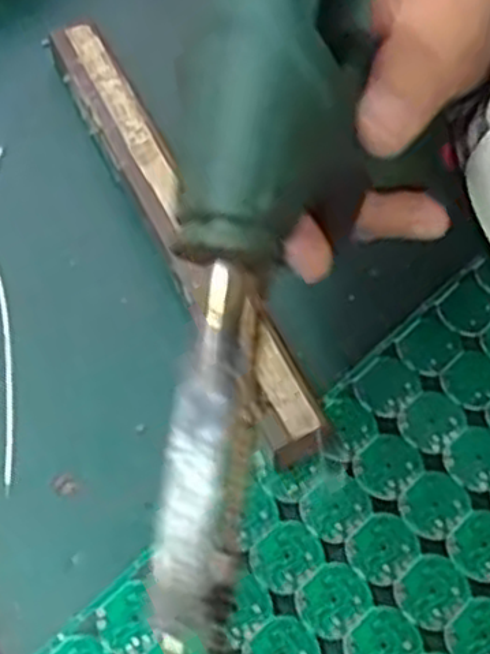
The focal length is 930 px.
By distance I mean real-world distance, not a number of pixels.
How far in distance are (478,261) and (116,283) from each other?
13.1 cm

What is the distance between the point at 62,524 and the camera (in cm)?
28.8

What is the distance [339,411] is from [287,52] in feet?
0.427

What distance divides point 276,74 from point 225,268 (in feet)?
0.146

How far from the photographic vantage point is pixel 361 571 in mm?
273

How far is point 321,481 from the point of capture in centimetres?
28.8

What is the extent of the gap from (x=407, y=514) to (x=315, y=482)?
0.029 meters

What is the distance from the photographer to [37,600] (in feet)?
0.902

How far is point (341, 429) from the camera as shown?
298 millimetres

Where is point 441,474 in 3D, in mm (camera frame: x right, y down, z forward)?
(61, 46, 290)

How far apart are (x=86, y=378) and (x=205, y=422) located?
0.387 ft

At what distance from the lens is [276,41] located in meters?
0.210

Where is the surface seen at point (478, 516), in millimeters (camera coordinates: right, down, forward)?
(71, 58, 283)

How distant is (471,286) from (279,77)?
147mm

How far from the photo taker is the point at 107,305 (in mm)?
336

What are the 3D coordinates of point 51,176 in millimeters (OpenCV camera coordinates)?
(-76, -59, 368)

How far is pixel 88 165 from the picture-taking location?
0.372 metres

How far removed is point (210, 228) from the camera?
0.687 feet
